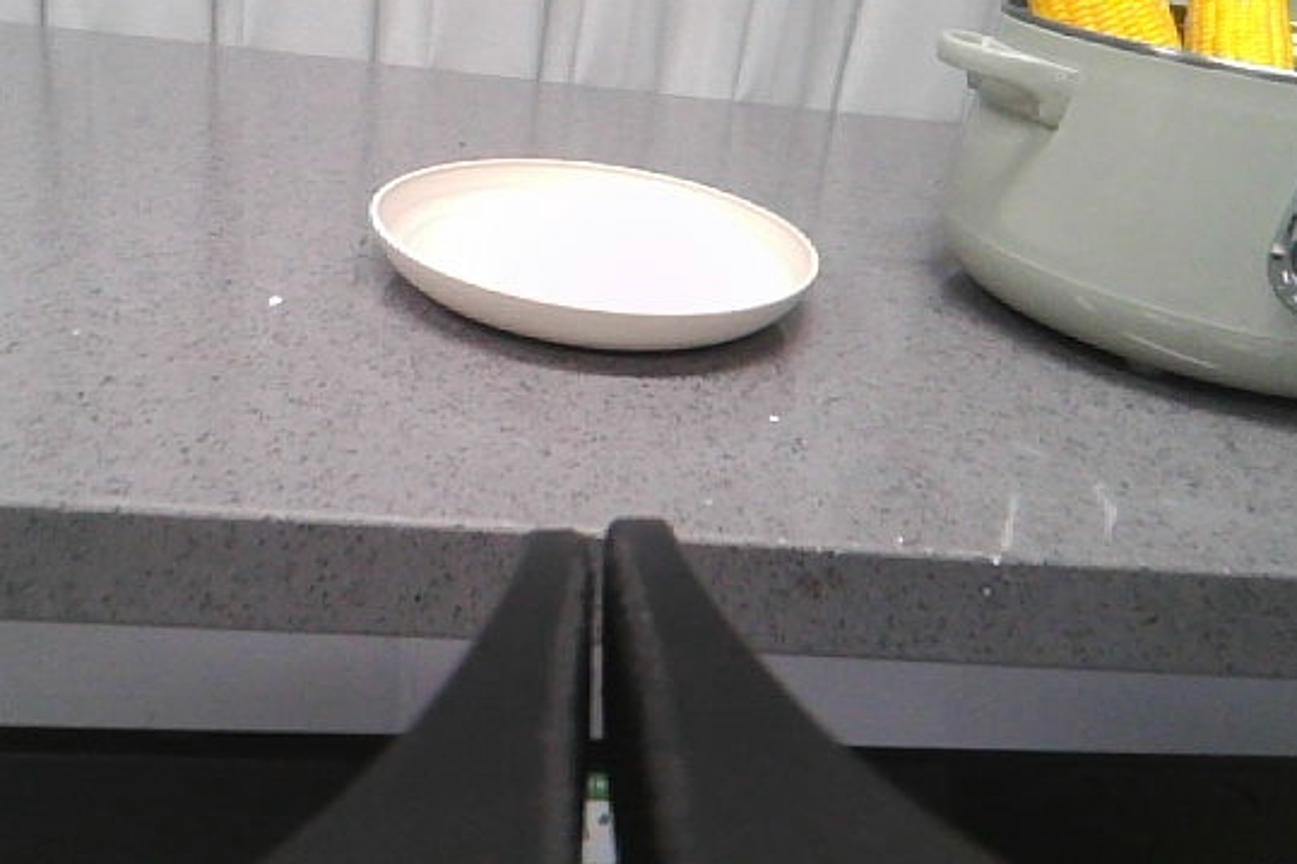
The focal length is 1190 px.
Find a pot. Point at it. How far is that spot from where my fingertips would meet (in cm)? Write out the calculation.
Where the fingertips would meet: at (597, 602), depth ~ 12.0 cm
Pot: at (1175, 208), depth ~ 47.0 cm
Forward = object depth - fingertip depth = 47.0 - 12.0 = 35.0 cm
Right of the fingertips ~ 22.6 cm
Down from the fingertips ~ -6.8 cm
Total distance = sqrt(forward**2 + right**2 + down**2) = sqrt(35.0**2 + 22.6**2 + (-6.8)**2) = 42.2 cm
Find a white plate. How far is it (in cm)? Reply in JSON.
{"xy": [593, 256], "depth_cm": 55.8}
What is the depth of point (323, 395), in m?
0.41
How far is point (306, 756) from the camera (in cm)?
38.8
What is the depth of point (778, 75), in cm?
96.5
